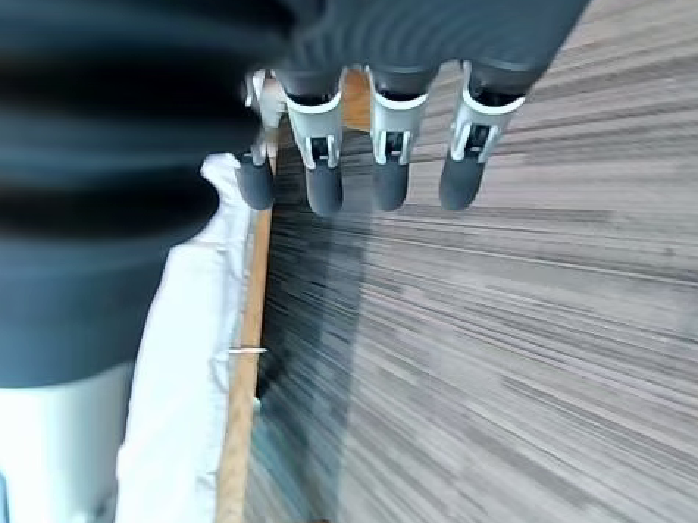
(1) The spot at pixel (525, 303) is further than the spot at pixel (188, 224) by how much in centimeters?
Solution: Along the depth axis, the spot at pixel (525, 303) lies beyond the spot at pixel (188, 224) by 63.7 cm.
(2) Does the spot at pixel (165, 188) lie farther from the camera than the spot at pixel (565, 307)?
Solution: no
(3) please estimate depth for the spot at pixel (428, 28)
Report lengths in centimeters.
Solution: The z-distance from the camera to the spot at pixel (428, 28) is 8.0 cm.
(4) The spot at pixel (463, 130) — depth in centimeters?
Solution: The distance from the camera to the spot at pixel (463, 130) comes out to 14.0 cm.
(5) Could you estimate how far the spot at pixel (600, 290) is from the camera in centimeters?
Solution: Seen from the camera, the spot at pixel (600, 290) lies at a depth of 64.2 cm.
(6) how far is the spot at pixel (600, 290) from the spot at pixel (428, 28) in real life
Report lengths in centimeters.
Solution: A straight line from the spot at pixel (428, 28) to the spot at pixel (600, 290) would be 65.3 cm long.
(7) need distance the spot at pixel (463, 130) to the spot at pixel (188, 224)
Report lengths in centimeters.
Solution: The Euclidean distance from the spot at pixel (463, 130) to the spot at pixel (188, 224) measures 8.6 cm.
